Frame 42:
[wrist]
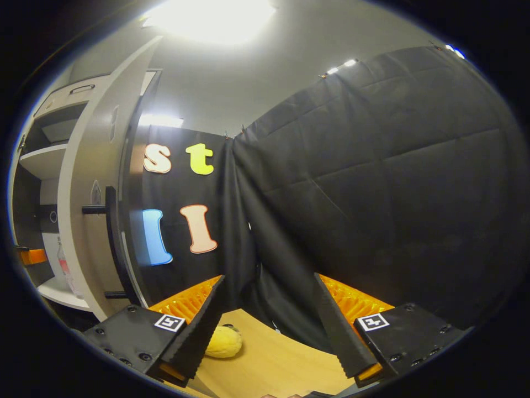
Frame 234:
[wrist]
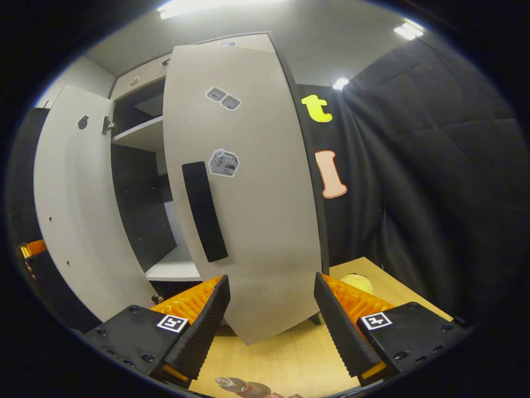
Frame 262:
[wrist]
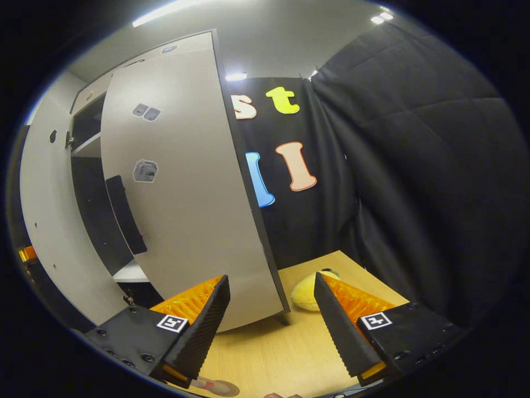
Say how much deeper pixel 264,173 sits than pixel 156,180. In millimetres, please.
Approx. 641 mm.
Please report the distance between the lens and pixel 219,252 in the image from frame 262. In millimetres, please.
Approx. 306 mm.
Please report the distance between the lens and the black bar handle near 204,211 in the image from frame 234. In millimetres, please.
Approx. 237 mm.
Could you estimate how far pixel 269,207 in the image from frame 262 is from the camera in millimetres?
Approx. 885 mm.
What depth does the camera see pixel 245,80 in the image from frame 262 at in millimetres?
Approx. 949 mm.
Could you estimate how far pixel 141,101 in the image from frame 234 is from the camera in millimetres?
Approx. 433 mm.
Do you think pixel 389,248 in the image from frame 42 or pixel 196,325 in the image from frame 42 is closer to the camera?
Pixel 196,325 in the image from frame 42.
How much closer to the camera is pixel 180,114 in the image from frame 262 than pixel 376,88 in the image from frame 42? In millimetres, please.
242 mm.
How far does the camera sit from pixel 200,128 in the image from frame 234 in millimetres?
Approx. 245 mm.
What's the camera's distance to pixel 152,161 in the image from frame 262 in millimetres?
Approx. 244 mm.
